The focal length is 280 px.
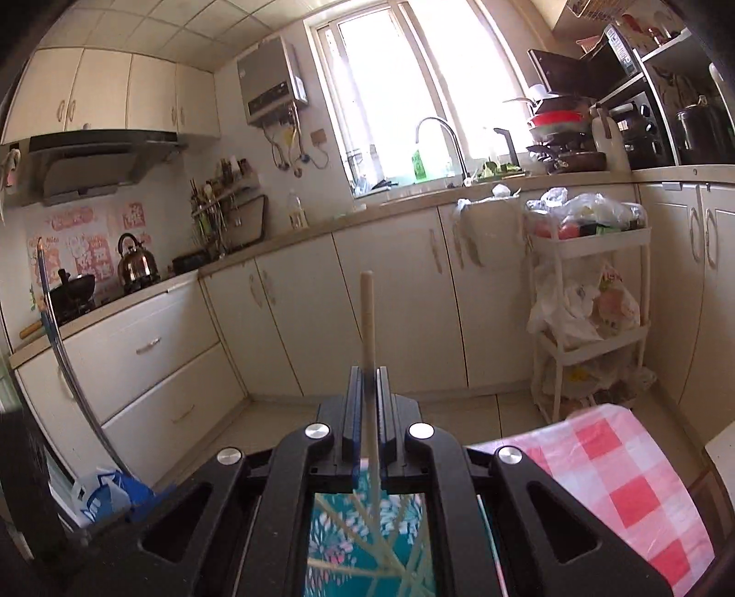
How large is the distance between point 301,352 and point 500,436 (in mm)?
849

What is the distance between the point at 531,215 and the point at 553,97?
761mm

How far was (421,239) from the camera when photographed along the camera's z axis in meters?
0.88

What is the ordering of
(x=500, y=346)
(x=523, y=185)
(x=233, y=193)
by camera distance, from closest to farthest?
1. (x=523, y=185)
2. (x=500, y=346)
3. (x=233, y=193)

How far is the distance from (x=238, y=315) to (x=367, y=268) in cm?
66.4

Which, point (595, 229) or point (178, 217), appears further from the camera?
point (178, 217)

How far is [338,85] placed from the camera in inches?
51.07

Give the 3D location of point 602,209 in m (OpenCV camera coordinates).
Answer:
(0.533, -0.224, 0.455)

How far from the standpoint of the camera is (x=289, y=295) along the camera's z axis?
109.0 cm

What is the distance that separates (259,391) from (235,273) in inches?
24.86

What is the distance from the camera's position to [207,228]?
153.0cm

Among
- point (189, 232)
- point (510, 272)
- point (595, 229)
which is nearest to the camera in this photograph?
point (595, 229)

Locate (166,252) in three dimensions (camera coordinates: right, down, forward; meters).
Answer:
(-1.327, -0.356, 1.471)

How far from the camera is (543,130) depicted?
82.2cm

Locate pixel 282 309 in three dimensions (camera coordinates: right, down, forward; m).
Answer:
(-0.358, 0.008, 1.121)

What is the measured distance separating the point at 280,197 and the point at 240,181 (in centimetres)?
27.0

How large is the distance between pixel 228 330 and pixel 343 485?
1.38 metres

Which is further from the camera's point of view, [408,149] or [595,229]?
[408,149]

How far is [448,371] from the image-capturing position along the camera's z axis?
1.01m

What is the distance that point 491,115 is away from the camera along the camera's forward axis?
3.739 ft

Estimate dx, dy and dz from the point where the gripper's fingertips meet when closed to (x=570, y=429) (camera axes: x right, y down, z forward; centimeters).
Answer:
(27.5, 13.1, 16.1)

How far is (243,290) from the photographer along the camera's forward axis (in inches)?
45.17

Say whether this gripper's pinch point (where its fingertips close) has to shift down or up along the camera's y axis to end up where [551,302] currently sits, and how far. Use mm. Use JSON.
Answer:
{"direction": "up", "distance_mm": 48}

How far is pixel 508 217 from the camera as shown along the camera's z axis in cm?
64.0

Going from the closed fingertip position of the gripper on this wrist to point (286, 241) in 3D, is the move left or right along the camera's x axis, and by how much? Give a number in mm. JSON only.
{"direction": "left", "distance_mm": 312}

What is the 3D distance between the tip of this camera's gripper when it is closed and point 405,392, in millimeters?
1033
